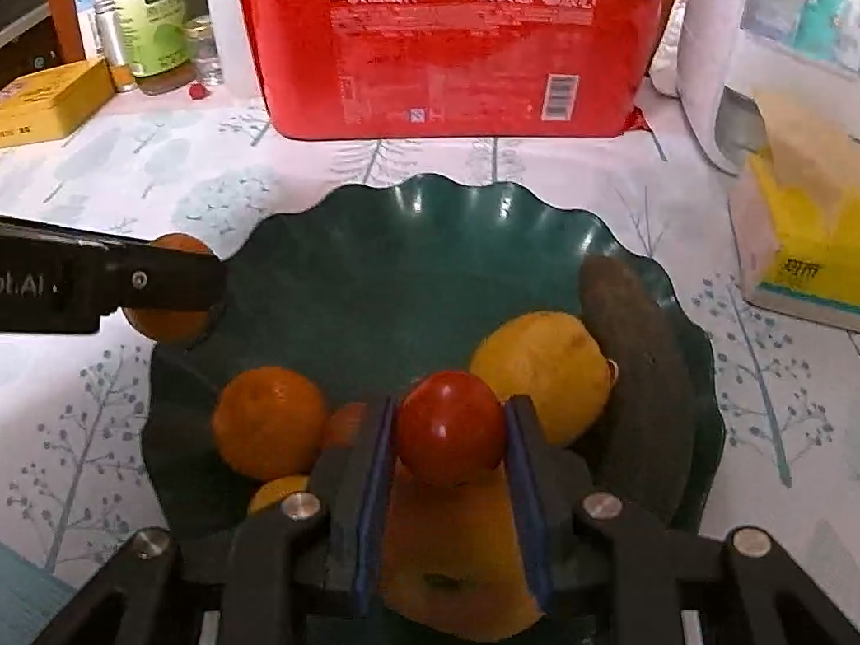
Someone wants to drag the yellow tissue pack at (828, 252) to the green plate at (375, 289). Do they drag it right or left in the picture?
A) left
B) right
A
The yellow tissue pack is the target. Which way does the small red tomato at (448, 423) have to move in the image to reach it, right or left?
A) left
B) right
B
To put the small red tomato at (448, 423) at the green plate at (375, 289), which way in the frame must it move? Pick up or down.
A) down
B) up
B
Is the small red tomato at (448, 423) wider than 0.5 inches across?
A) No
B) Yes
B
Suppose the small red tomato at (448, 423) doesn't move. Would the green plate at (375, 289) have to travel farther from the camera or closer to the camera to reach it?
A) closer
B) farther
A
If the robot picked up the small red tomato at (448, 423) and set it down at the yellow tissue pack, would the object move farther from the camera or closer to the camera?
A) farther
B) closer
A
